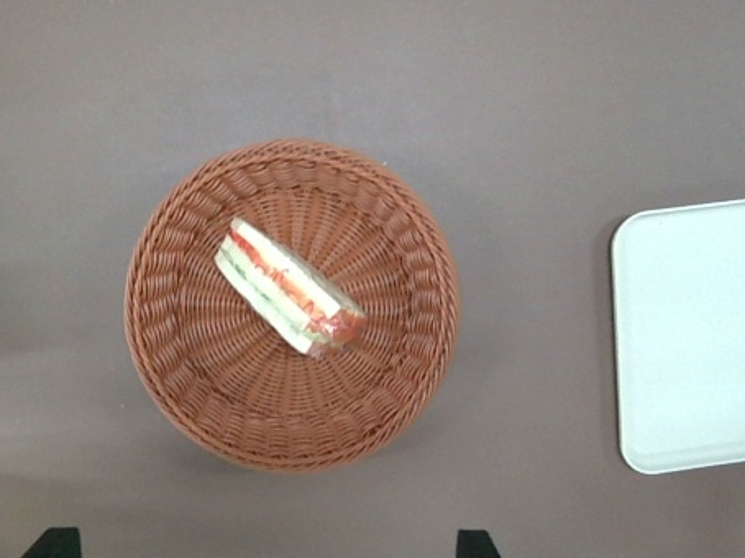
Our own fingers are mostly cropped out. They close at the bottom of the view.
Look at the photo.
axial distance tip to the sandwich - 35.4 centimetres
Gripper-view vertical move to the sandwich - Up
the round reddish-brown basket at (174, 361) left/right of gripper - Left
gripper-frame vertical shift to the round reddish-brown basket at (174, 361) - Down: 4.3 centimetres
